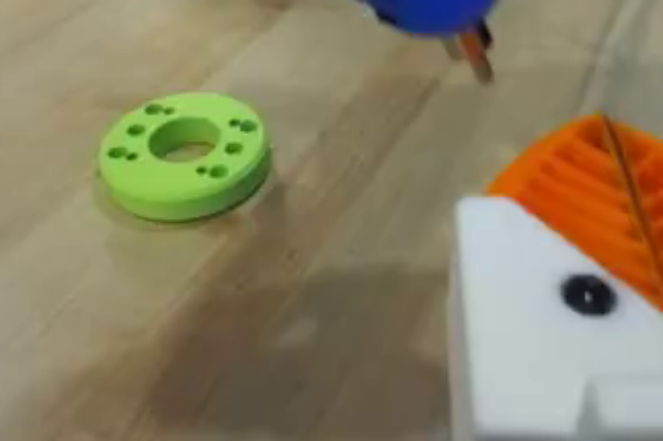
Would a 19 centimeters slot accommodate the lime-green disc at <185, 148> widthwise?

yes

